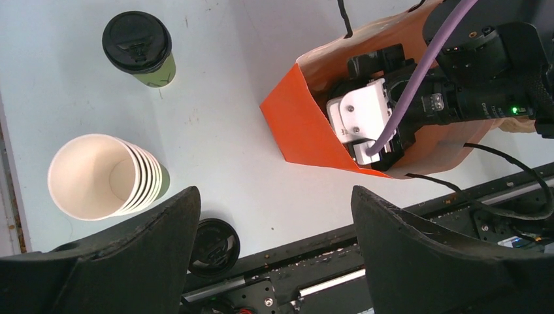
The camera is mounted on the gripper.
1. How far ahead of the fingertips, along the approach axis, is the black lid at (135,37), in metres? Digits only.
0.287
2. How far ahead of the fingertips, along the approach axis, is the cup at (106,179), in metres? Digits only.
0.135
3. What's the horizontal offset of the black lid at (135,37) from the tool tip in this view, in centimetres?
19.2 left
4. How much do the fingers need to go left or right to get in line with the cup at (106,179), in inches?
9.0 left
